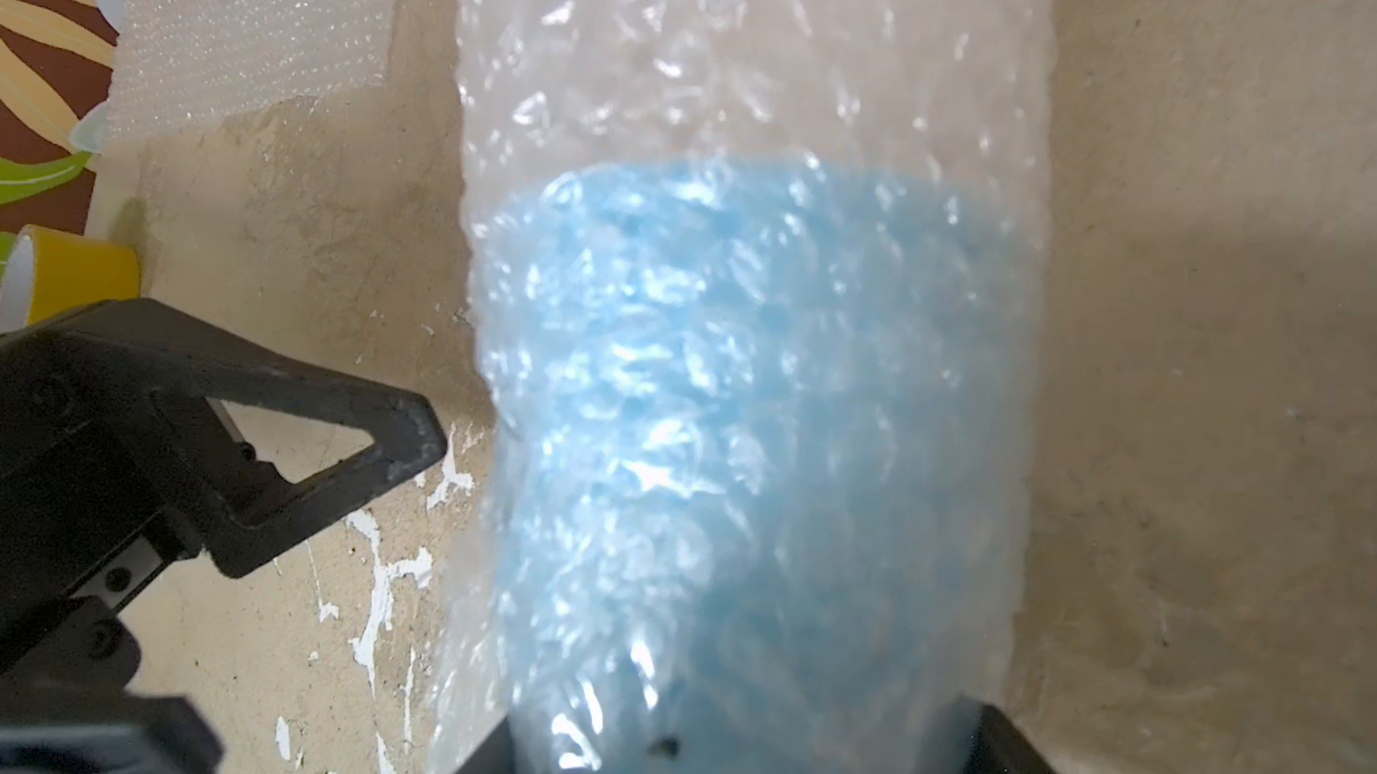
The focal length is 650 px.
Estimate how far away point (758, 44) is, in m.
0.07
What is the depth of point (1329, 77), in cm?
11.8
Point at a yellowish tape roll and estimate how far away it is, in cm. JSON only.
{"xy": [67, 271], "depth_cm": 40.9}
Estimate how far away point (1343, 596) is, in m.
0.11
